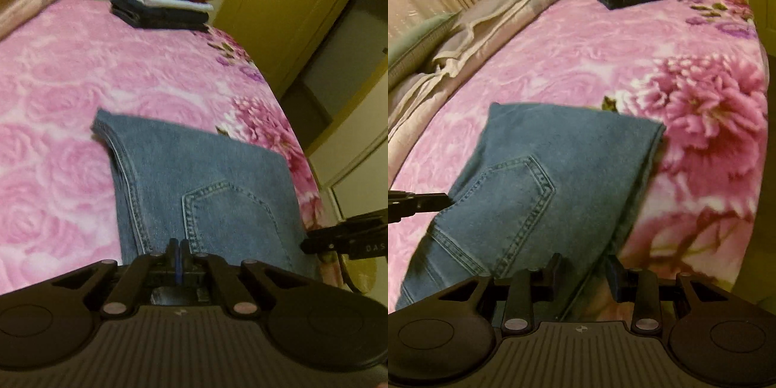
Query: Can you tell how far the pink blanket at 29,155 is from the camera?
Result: 201mm
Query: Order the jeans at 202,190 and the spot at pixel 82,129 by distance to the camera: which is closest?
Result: The jeans at 202,190
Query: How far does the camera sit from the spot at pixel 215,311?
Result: 61mm
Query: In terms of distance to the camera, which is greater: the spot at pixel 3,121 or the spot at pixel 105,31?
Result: The spot at pixel 105,31
